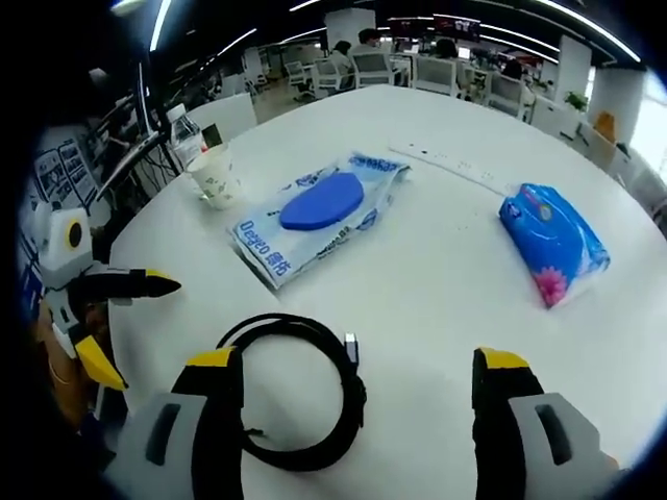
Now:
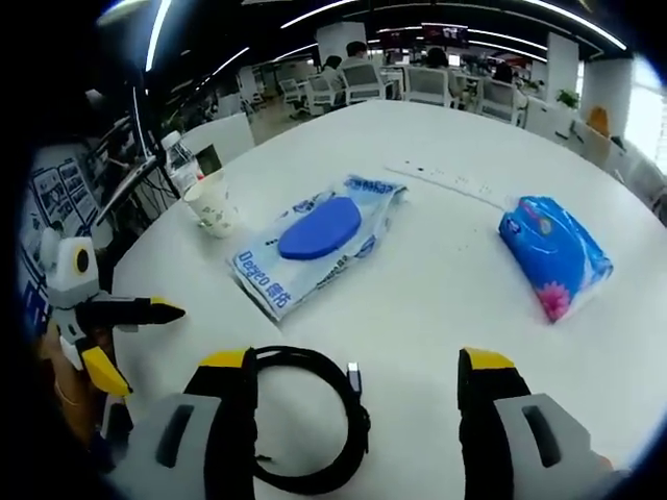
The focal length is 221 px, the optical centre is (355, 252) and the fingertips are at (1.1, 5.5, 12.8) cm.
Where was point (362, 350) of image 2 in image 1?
[359, 323]
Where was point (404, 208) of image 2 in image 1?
[406, 186]
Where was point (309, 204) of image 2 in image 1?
[312, 178]
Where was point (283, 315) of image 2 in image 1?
[282, 283]
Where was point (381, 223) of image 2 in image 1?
[384, 198]
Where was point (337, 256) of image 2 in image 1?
[338, 227]
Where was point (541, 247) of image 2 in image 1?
[540, 233]
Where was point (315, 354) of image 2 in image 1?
[313, 323]
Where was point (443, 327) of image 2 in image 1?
[442, 308]
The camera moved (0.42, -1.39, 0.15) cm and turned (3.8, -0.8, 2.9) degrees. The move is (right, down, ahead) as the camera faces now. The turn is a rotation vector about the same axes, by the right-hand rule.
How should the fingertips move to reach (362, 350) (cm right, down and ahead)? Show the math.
In image 1: (359, 323)
Lens distortion: too large to triangulate
Estimated depth ~ 17.6 cm
Right of the camera ~ 0.6 cm
Down from the camera ~ 8.4 cm
Offset = (right, down, depth) - fingertips = (0.6, 8.4, 17.6) - (1.1, 5.5, 12.8) = (-0.5, 2.9, 4.8) cm
Would the fingertips close on that exact spot? no
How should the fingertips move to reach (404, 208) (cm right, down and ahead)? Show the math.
In image 1: (406, 186)
Lens distortion: small
Corrected for the turn = (406, 186) rotated by (-3.8, 0.8, -2.9) degrees = (405, 199)
Parallax in y = 199 - 208 = -9 px, too small to triangulate
Estimated depth ~ 28.8 cm
Right of the camera ~ 6.6 cm
Down from the camera ~ -6.0 cm
Offset = (right, down, depth) - fingertips = (6.6, -6.0, 28.8) - (1.1, 5.5, 12.8) = (5.5, -11.5, 16.0) cm
Would the fingertips close on that exact spot? no
